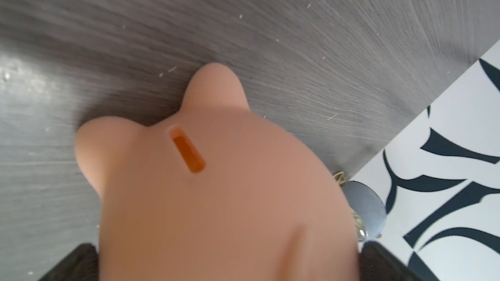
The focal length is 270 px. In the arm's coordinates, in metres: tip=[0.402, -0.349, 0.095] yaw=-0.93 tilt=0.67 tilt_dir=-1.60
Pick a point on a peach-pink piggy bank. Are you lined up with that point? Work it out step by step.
Peach-pink piggy bank: pixel (228, 239)
Spot straight below the gripper: (146, 113)
Error right in the image ≈ 0.001 m
Error up in the image ≈ 0.024 m (measured parallel to the ground, though from here the point appears below the landing spot)
Image right, in the arm's axes = (cos(yaw), sin(yaw)) = (cos(-0.93), sin(-0.93)) = (0.598, -0.802)
Image up, in the arm's axes = (-sin(yaw), cos(yaw)) = (0.802, 0.598)
Move = error right · image right + error up · image up = 0.001 · (0.598, -0.802) + 0.024 · (0.802, 0.598) = (0.020, 0.014) m
Target = tip + move = (0.402, -0.349) + (0.020, 0.014) = (0.422, -0.335) m
Length of the move = √(0.020² + 0.014²) = 0.024 m
Lined up (within 0.02 m)? 0.024 ≥ 0.02, so no
